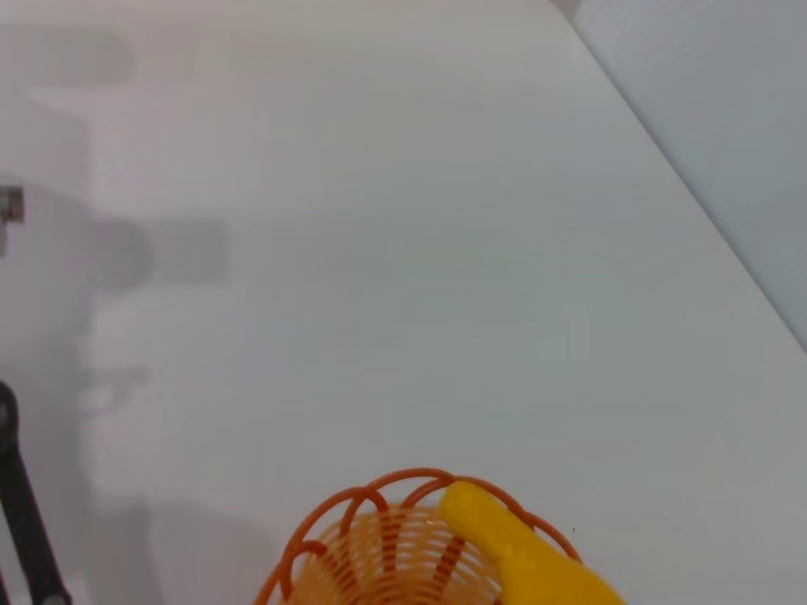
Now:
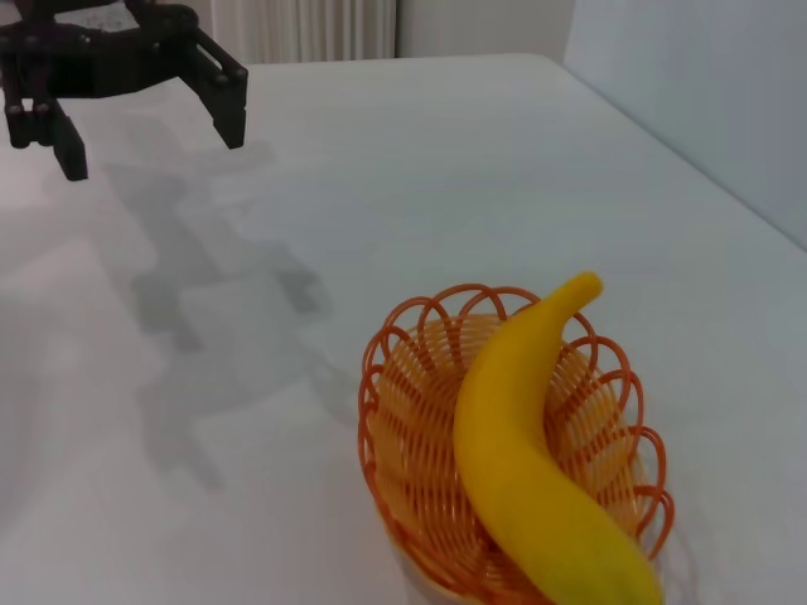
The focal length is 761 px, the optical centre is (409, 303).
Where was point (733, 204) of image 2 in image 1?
[752, 290]
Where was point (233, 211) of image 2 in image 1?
[105, 203]
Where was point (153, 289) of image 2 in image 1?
out of view
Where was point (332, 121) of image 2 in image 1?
[271, 59]
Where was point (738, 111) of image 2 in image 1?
[789, 174]
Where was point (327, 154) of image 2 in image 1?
[256, 117]
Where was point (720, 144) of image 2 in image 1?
[754, 204]
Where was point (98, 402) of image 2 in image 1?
out of view
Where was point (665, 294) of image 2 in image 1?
[664, 439]
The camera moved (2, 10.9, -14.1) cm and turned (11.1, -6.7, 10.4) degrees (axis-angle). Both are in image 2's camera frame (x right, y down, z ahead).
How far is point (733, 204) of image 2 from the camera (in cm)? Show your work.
Match in image 1: (752, 290)
Lens distortion: small
Without the rotation = (752, 290) rotated by (-11.1, 6.7, -10.4) degrees = (874, 367)
Disparity in y = 367 - 204 = 163 px
Pixels from centre = 367 - 303 = 64 px
Depth = (focal length · move down - pixels from centre · move ahead) / disparity = (761 · 10.9 - 64 · (-14.1)) / 163 = (8294.9 - (-902.4)) / 163 = 9197.3 / 163 = 56.4 cm
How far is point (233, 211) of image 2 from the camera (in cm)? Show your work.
Match in image 1: (105, 203)
Lens distortion: small
Without the rotation = (105, 203) rotated by (-11.1, 6.7, -10.4) degrees = (205, 398)
Disparity in y = 398 - 211 = 187 px
Pixels from centre = 398 - 303 = 95 px
Depth = (focal length · move down - pixels from centre · move ahead) / disparity = (761 · 10.9 - 95 · (-14.1)) / 187 = (8294.9 - (-1339.5)) / 187 = 9634.4 / 187 = 51.5 cm
